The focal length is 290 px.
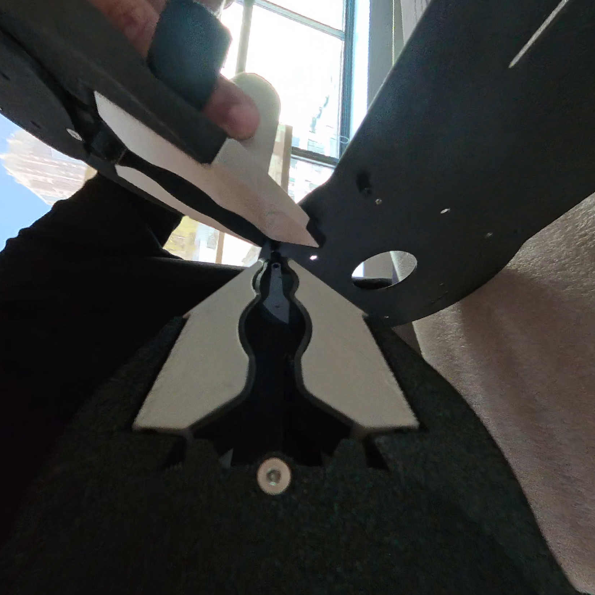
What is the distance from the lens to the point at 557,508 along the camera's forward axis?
0.161m

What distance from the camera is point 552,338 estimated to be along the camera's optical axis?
6.73 inches

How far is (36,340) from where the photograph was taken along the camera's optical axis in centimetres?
26.4

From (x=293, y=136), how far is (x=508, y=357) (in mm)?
2403

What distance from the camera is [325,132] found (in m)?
2.328

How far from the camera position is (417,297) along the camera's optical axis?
220mm

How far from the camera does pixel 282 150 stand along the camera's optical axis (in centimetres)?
203.3

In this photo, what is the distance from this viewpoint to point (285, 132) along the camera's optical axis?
6.615ft

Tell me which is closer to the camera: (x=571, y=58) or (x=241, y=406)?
(x=241, y=406)

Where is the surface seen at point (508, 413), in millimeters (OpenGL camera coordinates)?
(126, -70, -189)

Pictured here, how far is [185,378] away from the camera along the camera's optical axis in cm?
7.3

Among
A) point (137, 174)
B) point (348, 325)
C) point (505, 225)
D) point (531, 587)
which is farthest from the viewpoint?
point (505, 225)

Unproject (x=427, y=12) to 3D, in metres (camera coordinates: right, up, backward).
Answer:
(0.037, 0.083, -0.086)

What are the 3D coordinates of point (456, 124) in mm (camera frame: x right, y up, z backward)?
(59, 66, -114)

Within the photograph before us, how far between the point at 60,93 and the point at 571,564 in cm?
29.6

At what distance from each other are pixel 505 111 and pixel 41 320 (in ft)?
1.256

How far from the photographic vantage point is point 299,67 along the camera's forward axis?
2348 millimetres

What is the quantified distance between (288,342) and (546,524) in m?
0.264

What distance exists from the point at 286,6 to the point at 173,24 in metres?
3.255

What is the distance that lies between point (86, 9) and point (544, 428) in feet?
0.851

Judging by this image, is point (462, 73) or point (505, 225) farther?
point (505, 225)

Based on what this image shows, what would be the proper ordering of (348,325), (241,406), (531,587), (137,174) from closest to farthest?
(531,587) < (241,406) < (348,325) < (137,174)
